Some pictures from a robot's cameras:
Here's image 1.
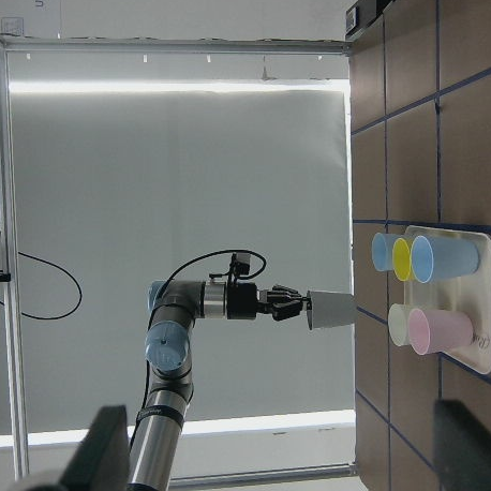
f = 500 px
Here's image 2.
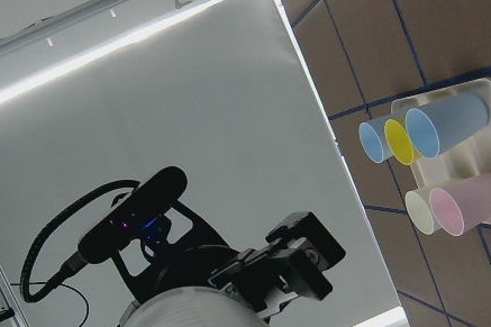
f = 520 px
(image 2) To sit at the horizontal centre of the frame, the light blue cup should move left.
